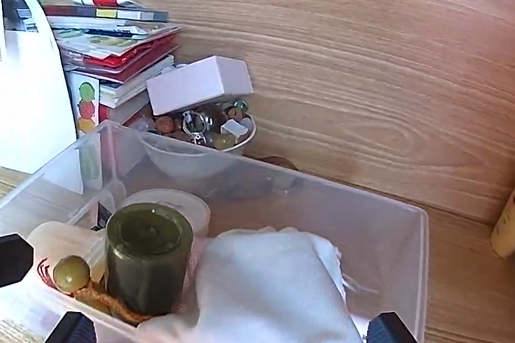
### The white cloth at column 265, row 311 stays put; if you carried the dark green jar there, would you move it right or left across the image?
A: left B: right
B: right

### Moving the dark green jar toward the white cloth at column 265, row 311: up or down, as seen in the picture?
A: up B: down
B: down

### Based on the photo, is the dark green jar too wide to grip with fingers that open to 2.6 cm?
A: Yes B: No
A: Yes

